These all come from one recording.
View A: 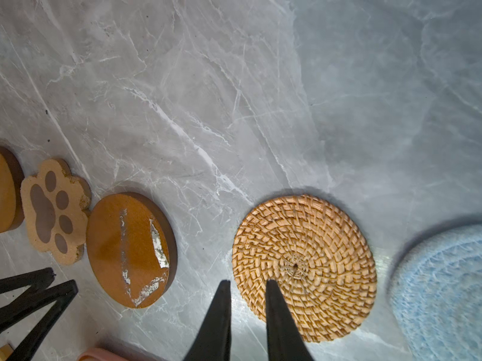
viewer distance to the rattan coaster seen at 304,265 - 152 millimetres.
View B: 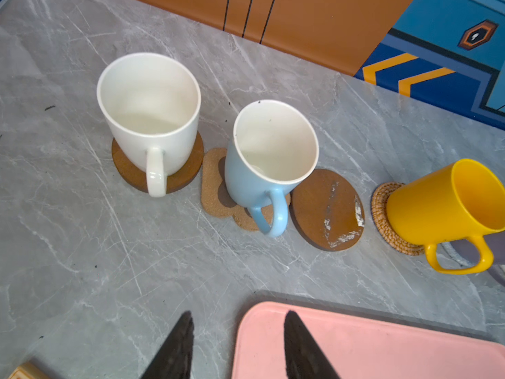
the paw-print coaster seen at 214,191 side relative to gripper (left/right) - Left.
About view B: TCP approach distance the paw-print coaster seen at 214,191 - 202 millimetres.
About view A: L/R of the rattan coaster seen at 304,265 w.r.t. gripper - Right.
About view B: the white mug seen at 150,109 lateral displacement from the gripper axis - 92 millimetres to the left.
